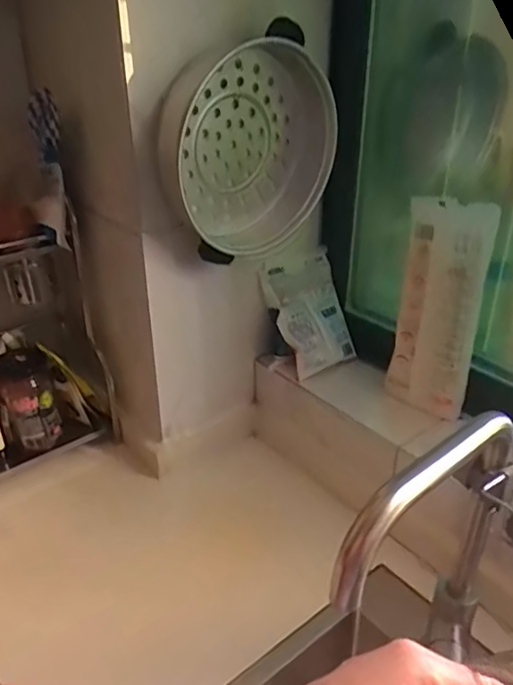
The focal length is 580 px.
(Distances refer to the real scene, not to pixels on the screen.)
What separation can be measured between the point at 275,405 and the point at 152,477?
225mm

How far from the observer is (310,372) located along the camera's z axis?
918 mm

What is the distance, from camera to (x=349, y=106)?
2.669ft

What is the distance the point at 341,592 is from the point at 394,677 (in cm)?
16.8

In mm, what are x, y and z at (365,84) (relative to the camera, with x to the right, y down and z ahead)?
(151, -359, 815)

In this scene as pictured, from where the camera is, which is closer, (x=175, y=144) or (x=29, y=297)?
(x=175, y=144)

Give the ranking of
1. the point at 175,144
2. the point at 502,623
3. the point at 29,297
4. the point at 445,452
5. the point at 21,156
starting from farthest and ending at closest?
the point at 29,297
the point at 21,156
the point at 175,144
the point at 502,623
the point at 445,452

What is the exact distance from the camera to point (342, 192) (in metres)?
0.887

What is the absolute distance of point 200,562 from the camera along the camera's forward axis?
2.806ft

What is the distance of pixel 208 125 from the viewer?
0.732m

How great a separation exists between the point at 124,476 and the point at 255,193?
48.4 centimetres

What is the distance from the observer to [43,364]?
886 mm

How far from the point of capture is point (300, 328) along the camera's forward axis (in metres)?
0.927

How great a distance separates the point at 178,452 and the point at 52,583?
257 mm

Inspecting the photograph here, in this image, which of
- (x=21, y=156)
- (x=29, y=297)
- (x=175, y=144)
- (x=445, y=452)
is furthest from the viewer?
(x=29, y=297)

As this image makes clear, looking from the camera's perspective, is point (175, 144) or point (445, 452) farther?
point (175, 144)

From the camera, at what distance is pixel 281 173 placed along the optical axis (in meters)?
0.839

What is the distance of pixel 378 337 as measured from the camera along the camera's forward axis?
1.004 m

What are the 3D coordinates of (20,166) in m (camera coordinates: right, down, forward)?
(-0.351, -0.261, 0.870)

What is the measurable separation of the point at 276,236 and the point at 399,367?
0.262 m

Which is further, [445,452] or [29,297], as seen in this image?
[29,297]

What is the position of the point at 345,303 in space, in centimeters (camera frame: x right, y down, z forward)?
(15.1, -6.6, 98.8)

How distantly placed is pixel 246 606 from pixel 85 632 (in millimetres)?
224
